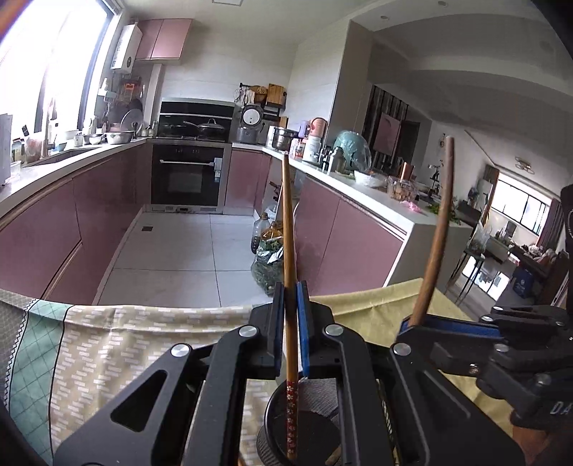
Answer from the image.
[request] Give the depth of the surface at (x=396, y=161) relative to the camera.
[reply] 3.49 meters.
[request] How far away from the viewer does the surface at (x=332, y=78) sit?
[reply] 1.52 meters.
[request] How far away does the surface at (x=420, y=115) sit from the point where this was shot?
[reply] 3.42 meters.
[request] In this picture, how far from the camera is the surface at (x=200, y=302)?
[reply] 1.19 meters.
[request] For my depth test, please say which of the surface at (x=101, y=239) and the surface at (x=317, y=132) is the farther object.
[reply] The surface at (x=317, y=132).
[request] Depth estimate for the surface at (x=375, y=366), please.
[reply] 0.06 meters.
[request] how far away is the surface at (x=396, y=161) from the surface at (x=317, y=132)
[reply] 2.56 meters.
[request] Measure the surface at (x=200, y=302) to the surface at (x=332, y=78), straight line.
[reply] 1.97 meters.
